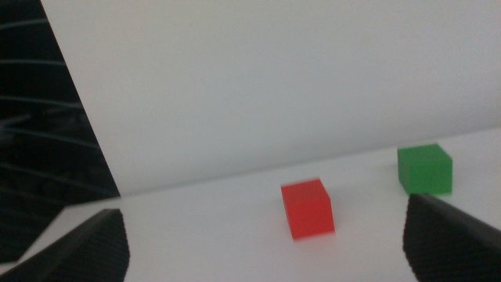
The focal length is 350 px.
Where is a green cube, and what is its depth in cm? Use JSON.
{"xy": [425, 163], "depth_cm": 42.7}
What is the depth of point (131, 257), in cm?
44.2
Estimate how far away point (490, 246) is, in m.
0.08
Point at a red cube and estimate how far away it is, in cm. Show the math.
Location: (305, 196)
Edges: (303, 182), (313, 234)
Span in pixels = √((313 - 303)² + (234 - 182)²) = 53 px
True span ≈ 6.1 cm
Depth = focal length × true span / span in pixels = 350 × 6.1 / 53 = 40.3 cm
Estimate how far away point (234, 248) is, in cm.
41.7
